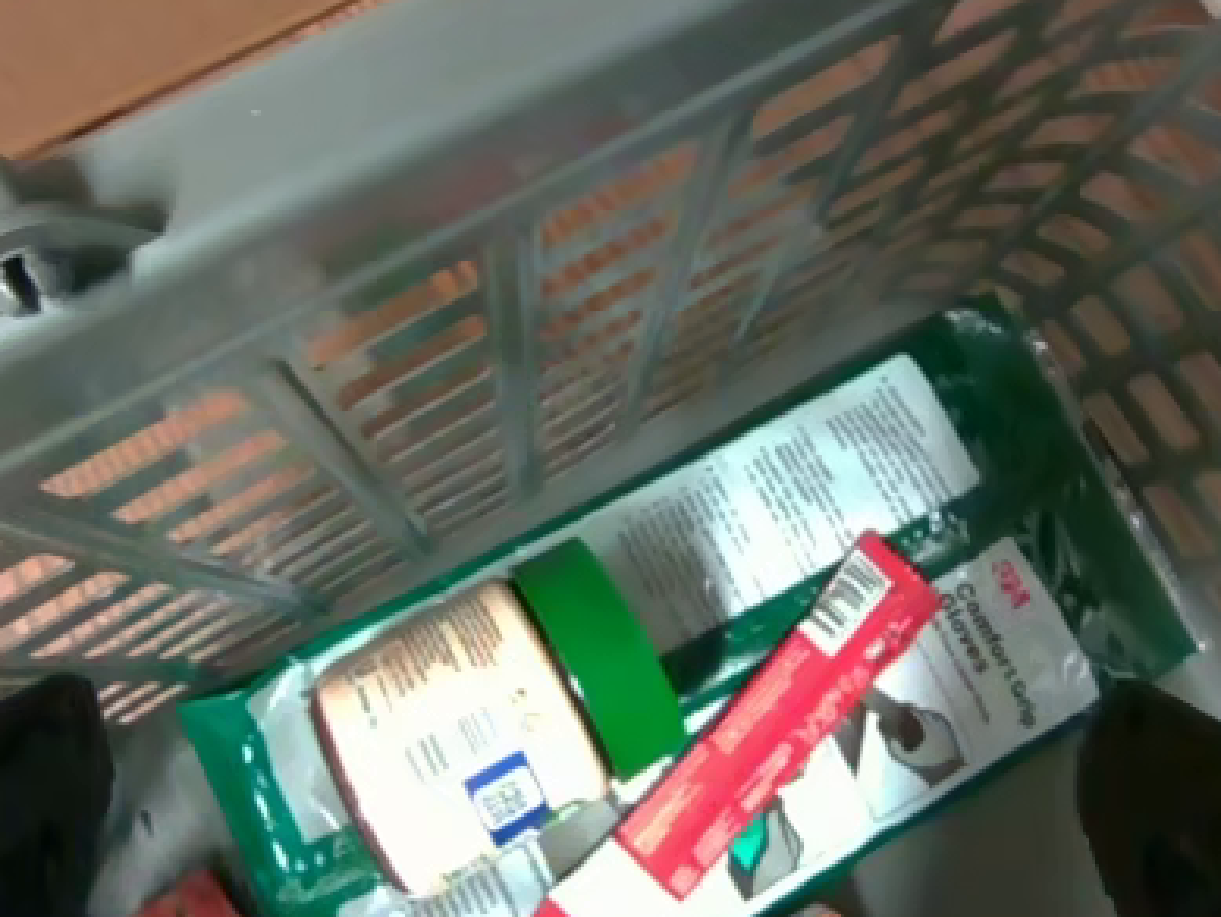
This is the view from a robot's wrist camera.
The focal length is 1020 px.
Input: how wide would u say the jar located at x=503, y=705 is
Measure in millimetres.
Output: 60 mm
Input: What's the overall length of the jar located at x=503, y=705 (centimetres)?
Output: 8.3 cm
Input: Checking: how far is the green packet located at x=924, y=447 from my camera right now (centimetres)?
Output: 34.1 cm
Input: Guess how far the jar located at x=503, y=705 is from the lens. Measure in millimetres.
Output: 253 mm
